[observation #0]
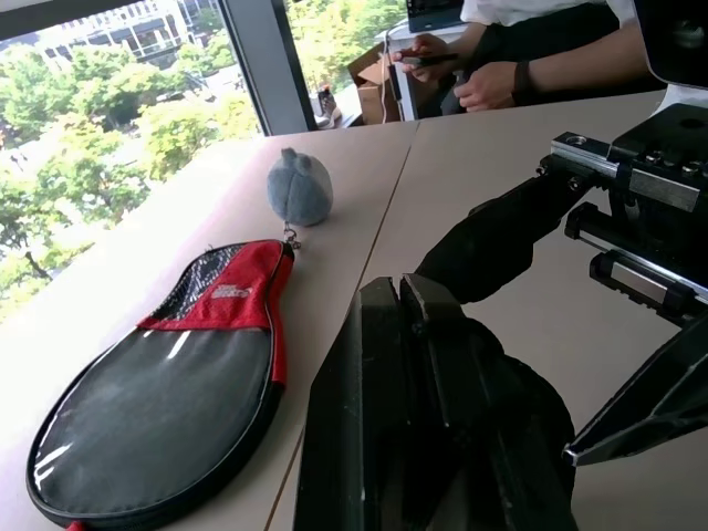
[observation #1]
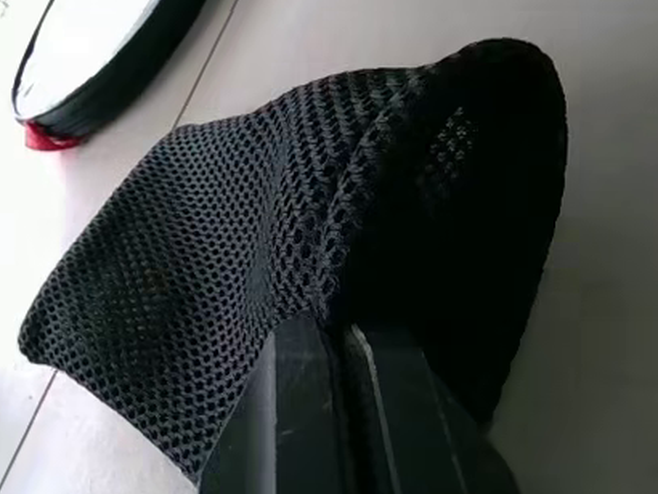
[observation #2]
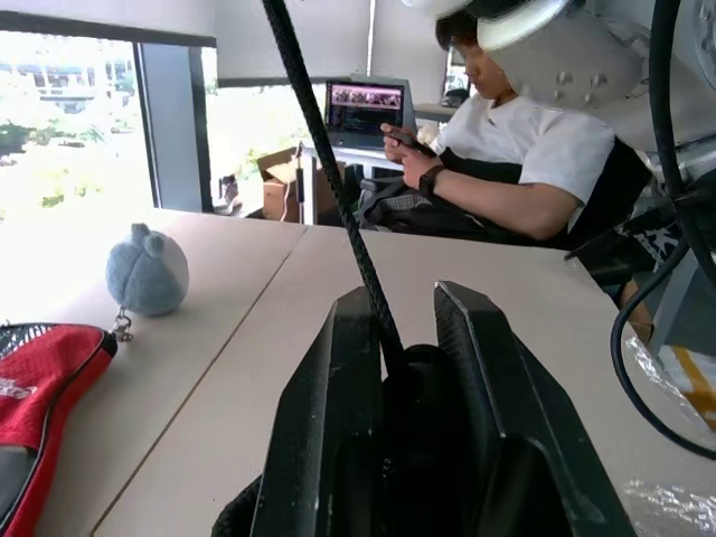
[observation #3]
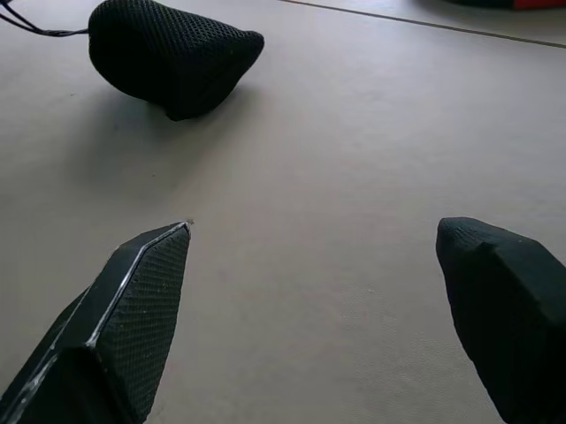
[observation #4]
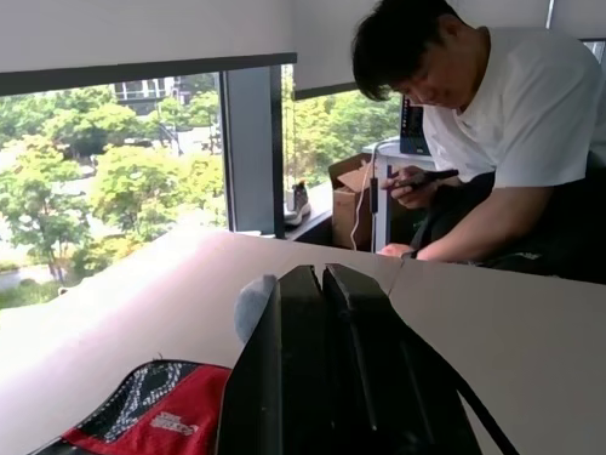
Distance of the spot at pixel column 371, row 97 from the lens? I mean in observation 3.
Maybe 22 cm.

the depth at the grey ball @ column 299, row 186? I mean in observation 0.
It's roughly 42 cm from the lens.

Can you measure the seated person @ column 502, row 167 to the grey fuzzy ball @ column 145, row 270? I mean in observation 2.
They're about 72 cm apart.

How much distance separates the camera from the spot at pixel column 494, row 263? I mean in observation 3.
Maybe 7 cm.

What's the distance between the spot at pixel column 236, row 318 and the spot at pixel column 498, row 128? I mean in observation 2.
Roughly 72 cm in a straight line.

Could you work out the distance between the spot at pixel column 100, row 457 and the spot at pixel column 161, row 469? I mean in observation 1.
3 cm

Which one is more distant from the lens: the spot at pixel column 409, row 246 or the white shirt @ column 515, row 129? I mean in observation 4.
That would be the spot at pixel column 409, row 246.

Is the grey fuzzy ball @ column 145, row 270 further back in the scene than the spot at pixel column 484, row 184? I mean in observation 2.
No

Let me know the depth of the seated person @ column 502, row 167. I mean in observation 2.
That's 87 cm.

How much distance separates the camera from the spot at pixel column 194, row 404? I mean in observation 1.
The depth is 13 cm.

